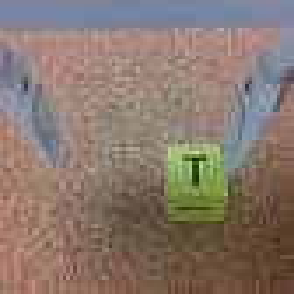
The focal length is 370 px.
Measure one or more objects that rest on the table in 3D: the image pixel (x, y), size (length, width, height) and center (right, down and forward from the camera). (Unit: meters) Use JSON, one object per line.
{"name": "yellow letter cube", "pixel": [197, 183], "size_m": [0.035, 0.034, 0.034], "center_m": [0.028, 0.022, 0.222]}

